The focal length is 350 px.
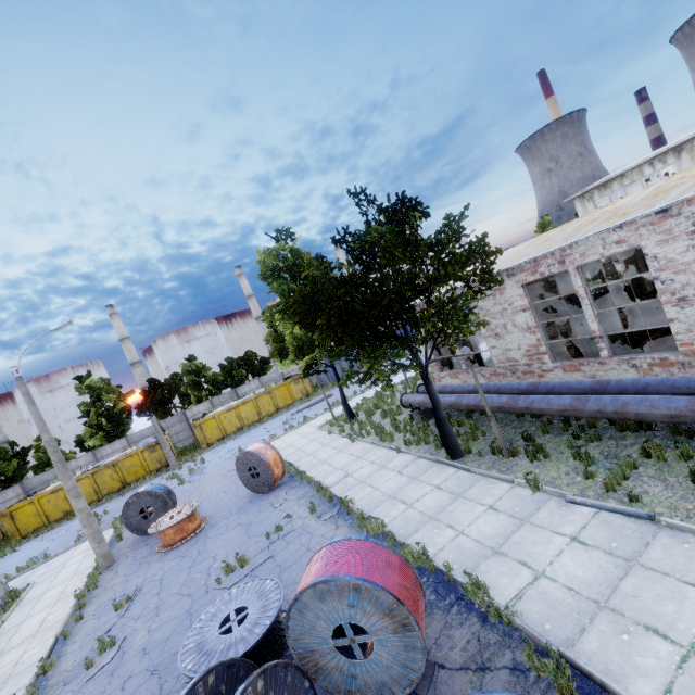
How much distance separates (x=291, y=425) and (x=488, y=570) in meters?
19.6

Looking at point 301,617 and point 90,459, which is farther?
point 90,459

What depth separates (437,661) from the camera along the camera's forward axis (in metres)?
5.38

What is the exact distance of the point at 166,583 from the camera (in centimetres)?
1109

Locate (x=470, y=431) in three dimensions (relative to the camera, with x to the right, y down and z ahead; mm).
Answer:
(4525, 3090, 12758)

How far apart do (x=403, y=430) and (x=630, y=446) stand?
818 cm

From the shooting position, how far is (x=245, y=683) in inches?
154

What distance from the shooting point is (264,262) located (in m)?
18.8

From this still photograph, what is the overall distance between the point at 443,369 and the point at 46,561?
2348 centimetres

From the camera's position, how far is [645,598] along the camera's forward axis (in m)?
5.04

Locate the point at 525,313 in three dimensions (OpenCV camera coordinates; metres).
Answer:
(6.61, -1.27, 12.94)

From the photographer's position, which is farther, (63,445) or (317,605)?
(63,445)

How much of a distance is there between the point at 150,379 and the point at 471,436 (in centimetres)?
3972

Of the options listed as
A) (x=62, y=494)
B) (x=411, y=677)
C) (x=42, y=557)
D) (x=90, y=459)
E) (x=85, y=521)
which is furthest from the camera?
(x=90, y=459)

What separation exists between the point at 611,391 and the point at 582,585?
5362 millimetres

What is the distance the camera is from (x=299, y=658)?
533 cm

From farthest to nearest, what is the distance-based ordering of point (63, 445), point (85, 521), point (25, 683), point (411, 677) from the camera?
point (63, 445) → point (85, 521) → point (25, 683) → point (411, 677)

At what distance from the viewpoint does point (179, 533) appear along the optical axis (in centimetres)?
1370

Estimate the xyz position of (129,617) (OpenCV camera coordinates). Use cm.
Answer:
(-631, 783, 1008)

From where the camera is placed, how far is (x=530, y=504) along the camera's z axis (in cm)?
787

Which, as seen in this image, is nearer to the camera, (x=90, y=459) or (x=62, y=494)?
(x=62, y=494)

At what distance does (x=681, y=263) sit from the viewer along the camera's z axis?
28.7 feet

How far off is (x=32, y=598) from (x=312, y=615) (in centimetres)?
1686
